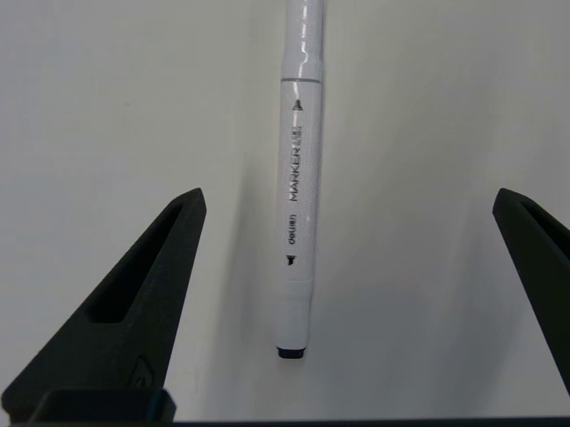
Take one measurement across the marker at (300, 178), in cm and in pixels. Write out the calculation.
Actual size ≈ 1.7 cm
Opposite edges: (278, 178), (319, 179)
Size in the image = √((319 - 278)² + (179 - 178)²) = 41 px
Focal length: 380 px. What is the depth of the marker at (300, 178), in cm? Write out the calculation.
Depth = focal length · actual size / size in the image = 380 · 1.7 / 41 = 15.8 cm
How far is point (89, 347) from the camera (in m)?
0.07
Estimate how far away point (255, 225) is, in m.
0.17
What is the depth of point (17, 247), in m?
0.18
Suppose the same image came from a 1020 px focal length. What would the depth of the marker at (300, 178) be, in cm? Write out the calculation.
Depth = focal length · actual size / size in the image = 1020 · 1.7 / 41 = 42.3 cm
